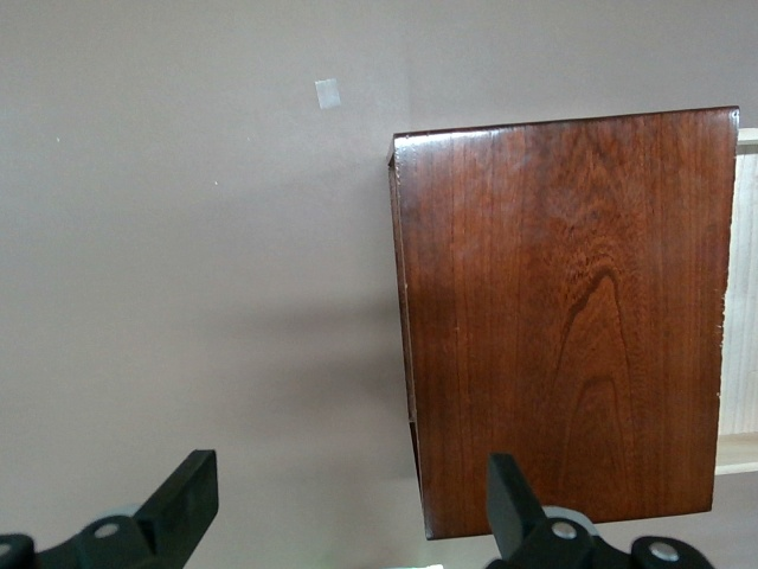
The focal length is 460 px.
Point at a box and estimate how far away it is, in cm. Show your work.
Location: (570, 308)
Opposite edges: (561, 121), (593, 519)
Apparent size = √((593 - 561)² + (519 - 121)²) = 399 px
True size ≈ 33.6 cm
Distance = focal length · true size / apparent size = 460 · 33.6 / 399 = 38.7 cm
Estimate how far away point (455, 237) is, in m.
0.347
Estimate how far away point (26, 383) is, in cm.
58.0
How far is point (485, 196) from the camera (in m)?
0.341
